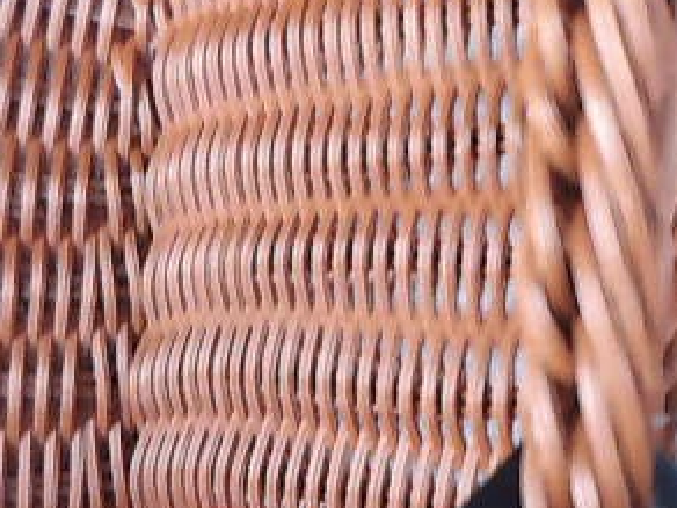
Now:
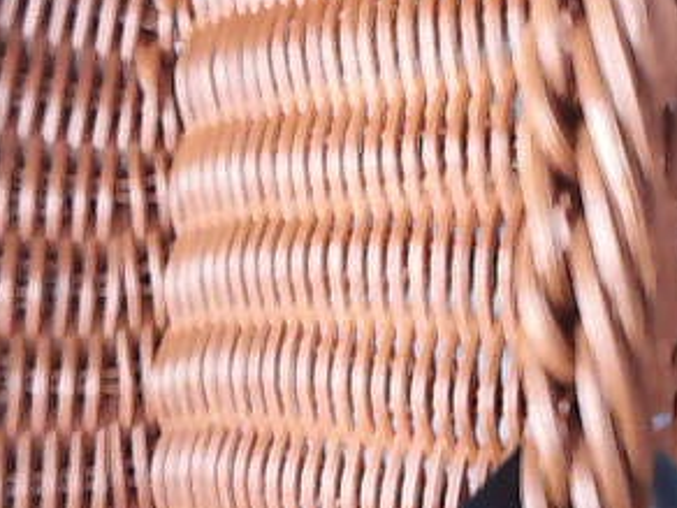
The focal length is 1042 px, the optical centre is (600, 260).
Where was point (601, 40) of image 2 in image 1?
moved
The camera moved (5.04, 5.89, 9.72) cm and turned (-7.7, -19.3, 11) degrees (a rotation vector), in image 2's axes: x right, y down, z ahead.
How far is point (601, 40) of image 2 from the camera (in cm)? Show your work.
Match in image 1: it moved, so can't triangulate
Estimated depth ≈ 10.6 cm
